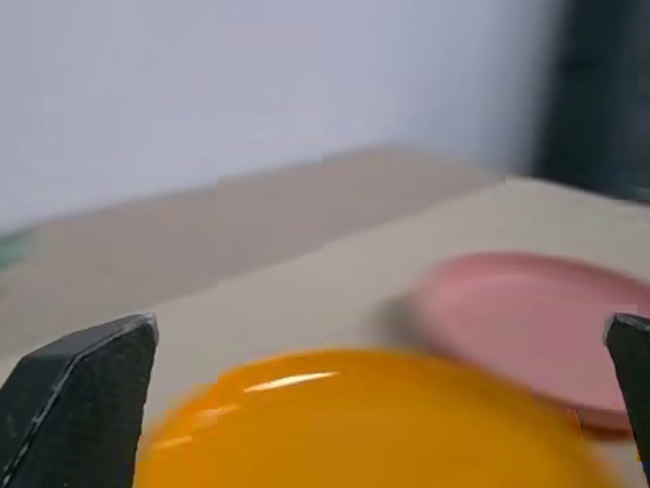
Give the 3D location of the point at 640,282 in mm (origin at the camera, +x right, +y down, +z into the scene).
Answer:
(228, 28, 460)

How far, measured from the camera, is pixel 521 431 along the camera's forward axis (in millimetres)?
305

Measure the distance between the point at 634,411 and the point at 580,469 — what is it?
210 millimetres

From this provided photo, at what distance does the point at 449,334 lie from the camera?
15.41 inches

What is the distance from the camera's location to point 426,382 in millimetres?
334

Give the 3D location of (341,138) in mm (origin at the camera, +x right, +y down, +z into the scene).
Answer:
(22, -135, 840)

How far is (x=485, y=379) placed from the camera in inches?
12.96

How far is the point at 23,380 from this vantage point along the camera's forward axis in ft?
0.23

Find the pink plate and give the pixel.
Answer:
[550,338]

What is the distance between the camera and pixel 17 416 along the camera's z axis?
0.211ft

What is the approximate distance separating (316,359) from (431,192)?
44.4cm

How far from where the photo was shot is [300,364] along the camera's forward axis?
33.0 cm

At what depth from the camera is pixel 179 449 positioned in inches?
10.69

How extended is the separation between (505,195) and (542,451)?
0.51 metres
